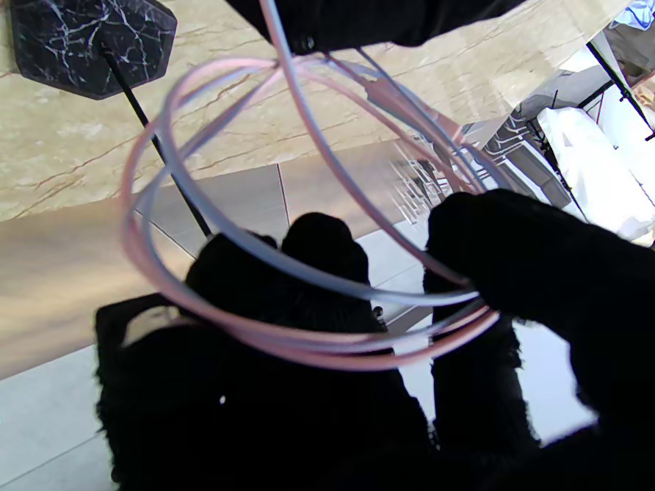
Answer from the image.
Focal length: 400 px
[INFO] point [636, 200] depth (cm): 411.0
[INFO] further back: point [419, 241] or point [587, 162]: point [587, 162]
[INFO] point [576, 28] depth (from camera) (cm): 67.5
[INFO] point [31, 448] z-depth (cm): 39.4
